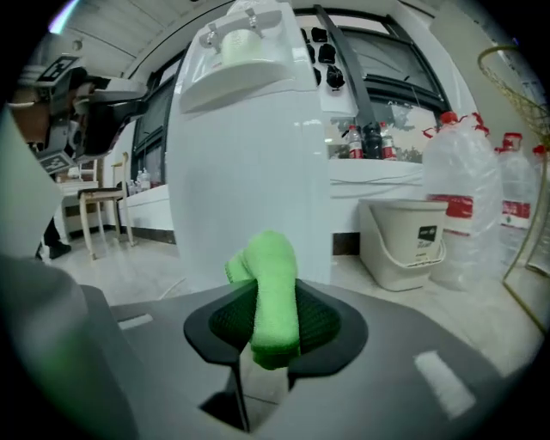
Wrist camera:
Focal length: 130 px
How far away from the viewer does the dispenser at (249,155) sit? A rough figure will do.
17 cm.

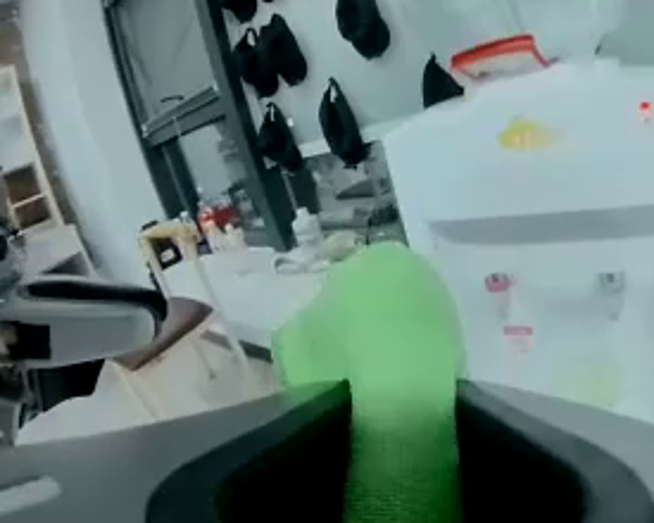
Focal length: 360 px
How far away from the viewer does the folded bright green cloth at (393,319) sit? A rough figure will do.
10 cm.

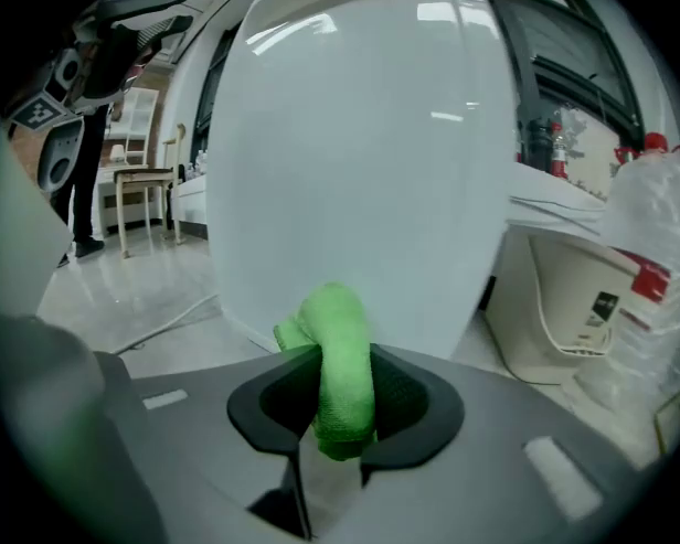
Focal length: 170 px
How far away from the viewer does the point at (266,344) sit? A rough figure will do.
20 cm.

